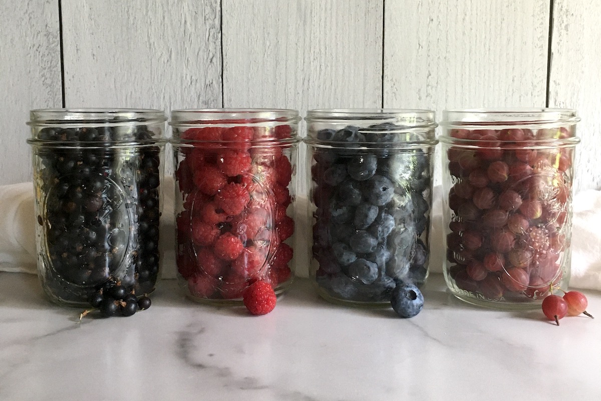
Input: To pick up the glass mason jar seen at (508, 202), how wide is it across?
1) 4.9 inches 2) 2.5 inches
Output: 2
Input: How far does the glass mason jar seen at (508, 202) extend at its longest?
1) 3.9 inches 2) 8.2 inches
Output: 1
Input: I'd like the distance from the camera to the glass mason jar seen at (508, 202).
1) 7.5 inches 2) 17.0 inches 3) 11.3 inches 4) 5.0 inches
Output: 2
